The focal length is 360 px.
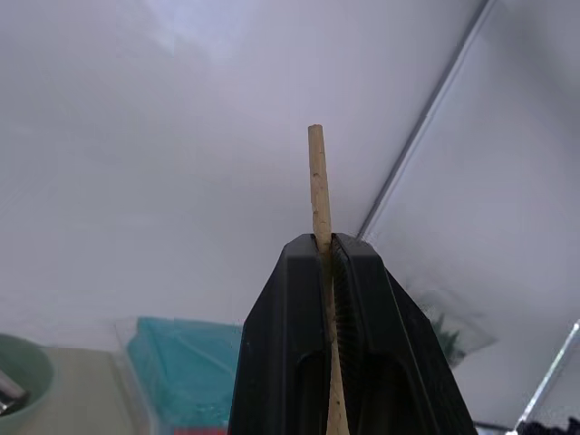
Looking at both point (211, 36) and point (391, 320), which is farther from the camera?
point (211, 36)

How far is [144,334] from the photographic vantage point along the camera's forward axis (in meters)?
0.532

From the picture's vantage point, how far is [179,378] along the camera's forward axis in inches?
18.30

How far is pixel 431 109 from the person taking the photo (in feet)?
2.551

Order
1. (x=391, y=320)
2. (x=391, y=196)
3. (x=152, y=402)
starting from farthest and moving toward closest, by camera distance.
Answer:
(x=391, y=196) → (x=152, y=402) → (x=391, y=320)

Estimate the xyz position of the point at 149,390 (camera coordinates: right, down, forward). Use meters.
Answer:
(-0.181, 0.221, 0.455)

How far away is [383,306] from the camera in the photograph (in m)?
0.066

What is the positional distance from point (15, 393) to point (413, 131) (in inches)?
31.27

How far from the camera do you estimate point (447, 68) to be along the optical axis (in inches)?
30.32

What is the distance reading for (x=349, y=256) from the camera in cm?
7.6

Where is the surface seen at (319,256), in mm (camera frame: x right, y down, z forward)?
(7, 9, 82)

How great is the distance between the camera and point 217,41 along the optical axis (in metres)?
0.496

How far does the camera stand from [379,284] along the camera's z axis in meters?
0.070

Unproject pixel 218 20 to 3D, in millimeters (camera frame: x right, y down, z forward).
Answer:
(-97, -271, 486)

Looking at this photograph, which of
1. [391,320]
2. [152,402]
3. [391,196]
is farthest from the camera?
[391,196]

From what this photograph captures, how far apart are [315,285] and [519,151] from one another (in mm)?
943

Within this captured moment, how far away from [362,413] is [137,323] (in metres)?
0.566

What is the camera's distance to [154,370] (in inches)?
18.44

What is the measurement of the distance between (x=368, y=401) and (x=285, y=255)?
0.105ft

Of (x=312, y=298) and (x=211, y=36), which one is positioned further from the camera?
(x=211, y=36)

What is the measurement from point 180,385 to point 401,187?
58.4cm

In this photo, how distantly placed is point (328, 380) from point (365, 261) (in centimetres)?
2.5
